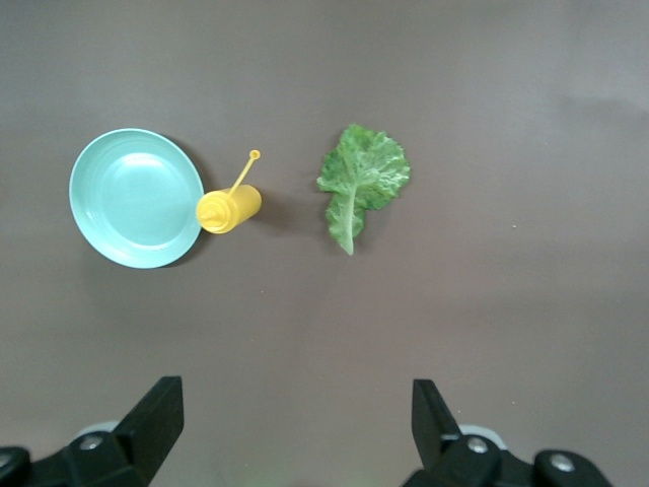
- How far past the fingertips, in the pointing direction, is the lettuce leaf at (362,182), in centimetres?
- ~38.7 cm
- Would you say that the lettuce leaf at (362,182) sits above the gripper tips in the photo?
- Yes
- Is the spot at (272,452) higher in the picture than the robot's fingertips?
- No
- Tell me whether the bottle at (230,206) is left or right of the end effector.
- Left
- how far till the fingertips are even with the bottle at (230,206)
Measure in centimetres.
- ~27.8 cm
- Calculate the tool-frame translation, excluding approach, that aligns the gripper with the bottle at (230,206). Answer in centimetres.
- 9.2 cm left, 7.1 cm up
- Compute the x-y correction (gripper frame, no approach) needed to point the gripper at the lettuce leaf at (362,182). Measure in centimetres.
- 6.3 cm right, 10.2 cm up
